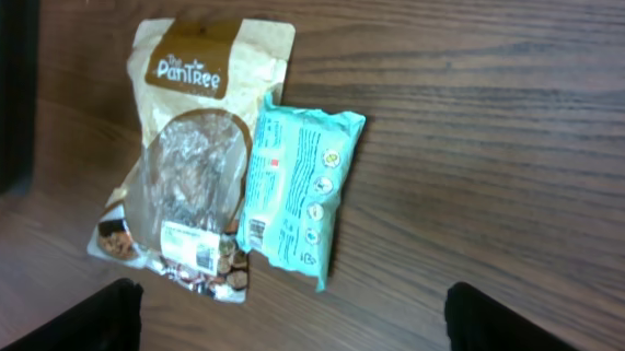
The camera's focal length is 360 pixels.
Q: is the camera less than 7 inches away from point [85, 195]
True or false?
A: false
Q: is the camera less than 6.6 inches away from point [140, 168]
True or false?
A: false
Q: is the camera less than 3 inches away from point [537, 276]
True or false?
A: false
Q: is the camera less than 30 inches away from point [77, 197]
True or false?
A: true
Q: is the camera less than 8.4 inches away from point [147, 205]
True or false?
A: false
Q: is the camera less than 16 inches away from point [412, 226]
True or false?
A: true
